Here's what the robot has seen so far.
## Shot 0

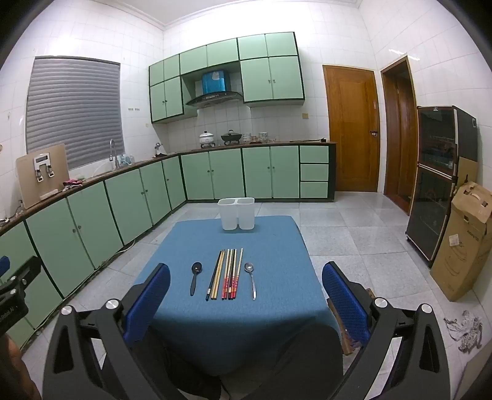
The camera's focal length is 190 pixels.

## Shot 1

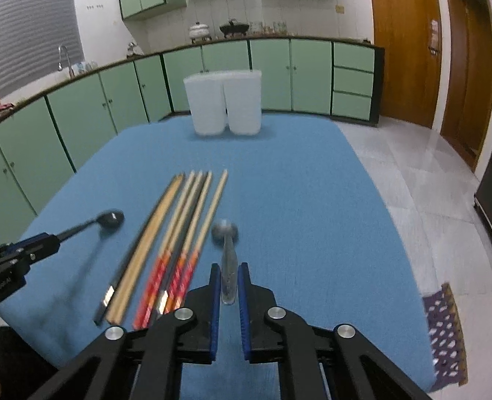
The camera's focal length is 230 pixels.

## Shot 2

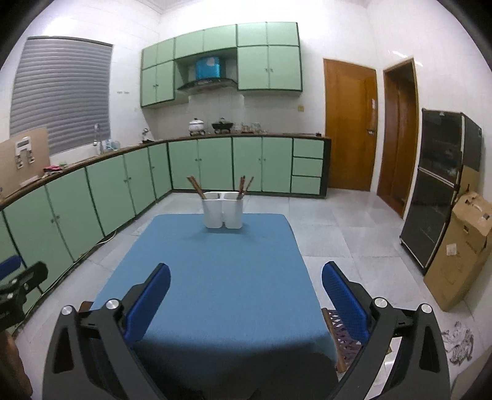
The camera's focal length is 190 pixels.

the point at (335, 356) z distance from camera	280 millimetres
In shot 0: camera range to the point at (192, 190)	2774 millimetres
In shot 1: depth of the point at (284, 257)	215 millimetres
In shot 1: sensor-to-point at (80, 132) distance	1260 millimetres
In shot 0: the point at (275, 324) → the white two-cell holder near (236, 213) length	499 millimetres
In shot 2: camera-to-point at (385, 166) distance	2299 millimetres
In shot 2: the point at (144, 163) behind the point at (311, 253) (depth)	606 millimetres
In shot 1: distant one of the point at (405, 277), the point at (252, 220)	the point at (252, 220)
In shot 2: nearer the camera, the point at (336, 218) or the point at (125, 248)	the point at (125, 248)
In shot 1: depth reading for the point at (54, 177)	1109 millimetres
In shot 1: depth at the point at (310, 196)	286 millimetres
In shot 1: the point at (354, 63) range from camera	1527 millimetres
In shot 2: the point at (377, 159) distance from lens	2391 millimetres
